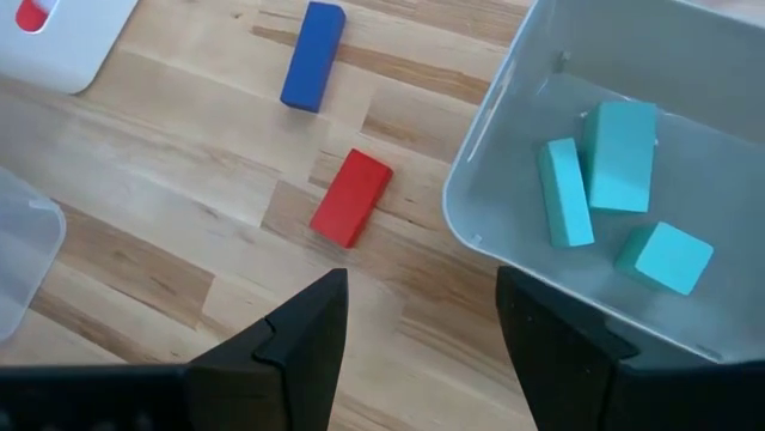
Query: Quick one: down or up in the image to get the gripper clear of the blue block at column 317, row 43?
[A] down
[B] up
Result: [A] down
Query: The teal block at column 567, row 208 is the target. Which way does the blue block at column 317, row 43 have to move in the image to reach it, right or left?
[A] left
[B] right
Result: [B] right
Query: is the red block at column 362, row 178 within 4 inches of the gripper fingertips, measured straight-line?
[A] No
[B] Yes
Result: [A] No
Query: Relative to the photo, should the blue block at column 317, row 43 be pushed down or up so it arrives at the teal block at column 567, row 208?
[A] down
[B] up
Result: [A] down
